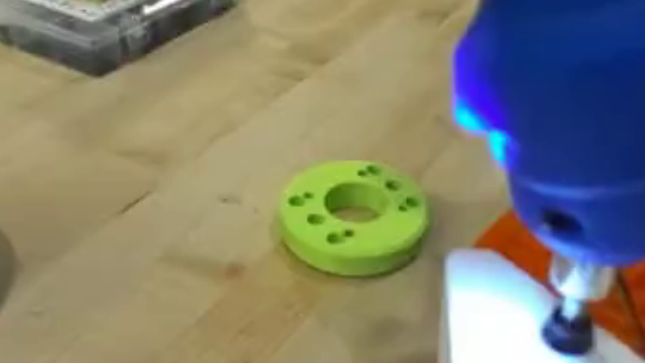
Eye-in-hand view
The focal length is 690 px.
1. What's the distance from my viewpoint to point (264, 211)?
0.487 metres.
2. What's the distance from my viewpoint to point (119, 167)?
0.523 metres.
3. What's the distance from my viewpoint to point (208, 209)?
0.488 metres.
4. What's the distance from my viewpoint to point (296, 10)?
0.742 metres.
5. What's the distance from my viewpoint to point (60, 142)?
0.544 metres.
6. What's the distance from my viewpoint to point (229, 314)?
0.415 metres.
